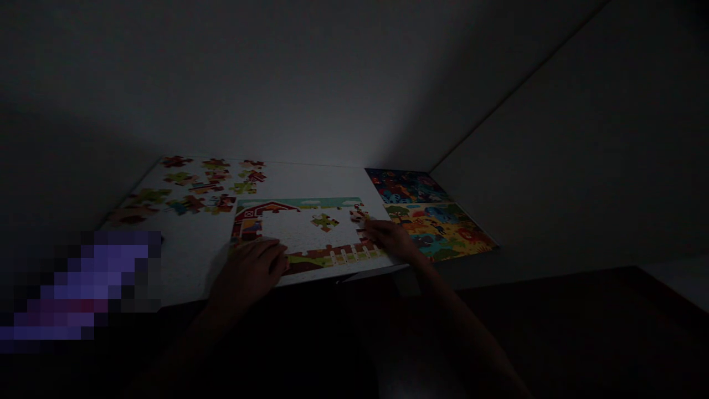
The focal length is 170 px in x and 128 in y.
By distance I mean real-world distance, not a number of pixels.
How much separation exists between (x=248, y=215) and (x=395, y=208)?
1.289ft

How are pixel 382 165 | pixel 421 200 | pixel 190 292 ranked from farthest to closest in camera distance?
1. pixel 382 165
2. pixel 421 200
3. pixel 190 292

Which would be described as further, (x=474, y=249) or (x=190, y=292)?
(x=474, y=249)

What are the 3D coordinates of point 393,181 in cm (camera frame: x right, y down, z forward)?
(15.8, -9.3, 65.1)

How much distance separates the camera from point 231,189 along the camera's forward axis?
1.398 feet

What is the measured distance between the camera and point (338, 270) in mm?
338

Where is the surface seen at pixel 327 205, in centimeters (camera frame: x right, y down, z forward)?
(-6.5, 1.8, 46.6)

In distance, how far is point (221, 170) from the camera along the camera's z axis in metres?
0.470

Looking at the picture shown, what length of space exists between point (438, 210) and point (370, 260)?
356mm

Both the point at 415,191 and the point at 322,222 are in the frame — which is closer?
the point at 322,222

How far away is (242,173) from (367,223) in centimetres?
38.7

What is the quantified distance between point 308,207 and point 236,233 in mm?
169

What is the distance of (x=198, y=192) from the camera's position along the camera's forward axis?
1.306ft

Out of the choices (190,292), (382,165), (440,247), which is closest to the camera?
(190,292)

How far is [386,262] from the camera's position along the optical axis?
1.237ft

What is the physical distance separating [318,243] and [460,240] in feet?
1.333

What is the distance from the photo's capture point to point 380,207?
0.515 meters

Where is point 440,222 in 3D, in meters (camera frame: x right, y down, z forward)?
(0.276, 0.094, 0.535)

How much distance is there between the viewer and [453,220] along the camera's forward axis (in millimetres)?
566

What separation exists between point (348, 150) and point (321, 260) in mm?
495

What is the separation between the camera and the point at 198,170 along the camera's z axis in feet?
1.473

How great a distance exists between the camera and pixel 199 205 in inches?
14.56

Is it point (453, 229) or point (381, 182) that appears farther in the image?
point (381, 182)
